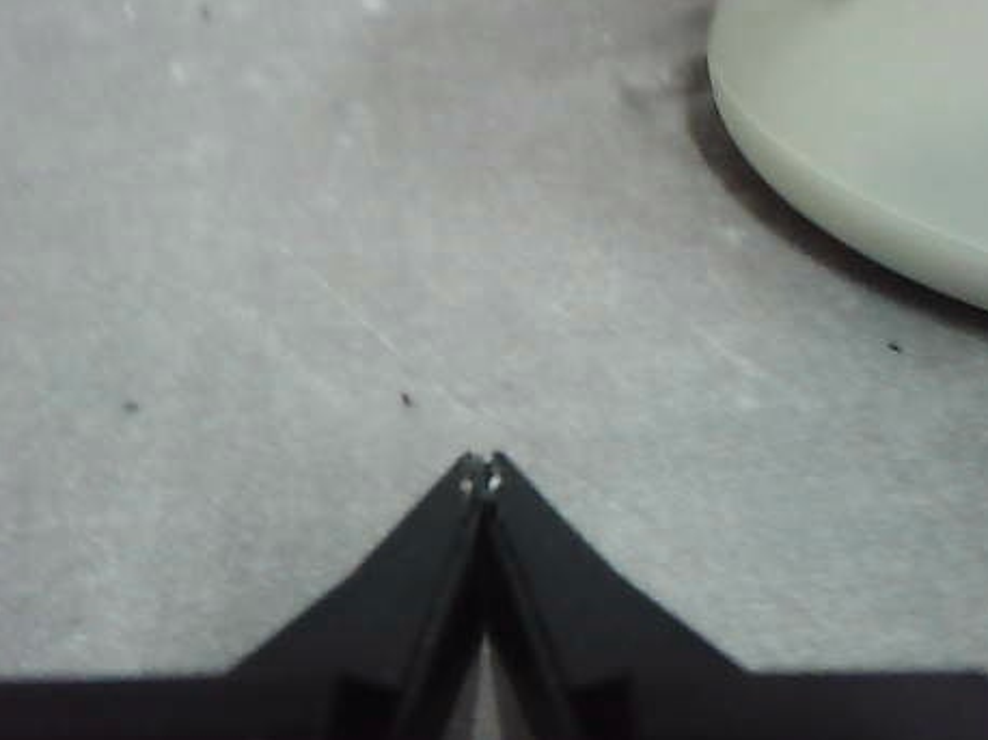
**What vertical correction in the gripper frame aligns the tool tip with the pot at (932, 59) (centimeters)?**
It's 3.7 cm up.

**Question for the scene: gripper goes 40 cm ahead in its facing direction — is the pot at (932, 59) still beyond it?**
Nope

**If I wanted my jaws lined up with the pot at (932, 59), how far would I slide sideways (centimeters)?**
Approximately 11.7 cm to the right.

